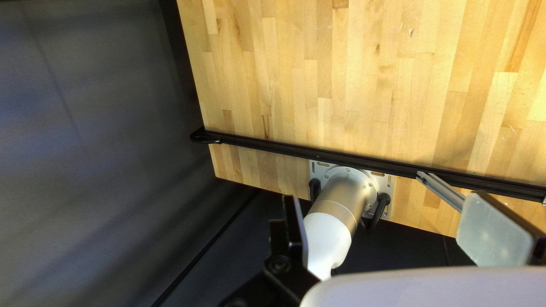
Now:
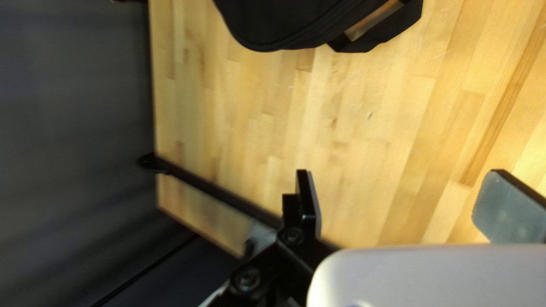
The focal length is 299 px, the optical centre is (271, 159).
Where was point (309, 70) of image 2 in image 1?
[345, 6]
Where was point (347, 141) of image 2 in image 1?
[392, 62]
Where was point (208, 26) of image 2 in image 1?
out of view
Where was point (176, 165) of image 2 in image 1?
[226, 133]
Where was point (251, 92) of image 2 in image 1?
[290, 43]
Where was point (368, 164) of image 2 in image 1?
[416, 78]
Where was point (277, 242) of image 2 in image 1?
on the gripper
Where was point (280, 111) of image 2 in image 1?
[323, 52]
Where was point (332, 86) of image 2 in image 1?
[371, 15]
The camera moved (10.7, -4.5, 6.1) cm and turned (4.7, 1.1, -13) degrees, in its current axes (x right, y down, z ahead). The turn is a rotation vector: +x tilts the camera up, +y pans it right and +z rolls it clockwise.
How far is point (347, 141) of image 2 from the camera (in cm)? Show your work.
Match in image 1: (392, 62)
Lens distortion: small
With the camera's turn undone = (392, 62) rotated by (-4.7, -1.1, 13) degrees = (399, 117)
Disparity in x = 399 - 347 = 52 px
Pixels from centre = 399 - 271 = 128 px
Depth = (focal length * move right - pixels from centre * move ahead) / disparity = (299 * 10.7 - 128 * 6.1) / 52 = (3199.3 - 780.8) / 52 = 2418.5 / 52 = 46.5 cm
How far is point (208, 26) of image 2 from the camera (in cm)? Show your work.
Match in image 1: out of view, so can't triangulate
Depth: about 53.8 cm
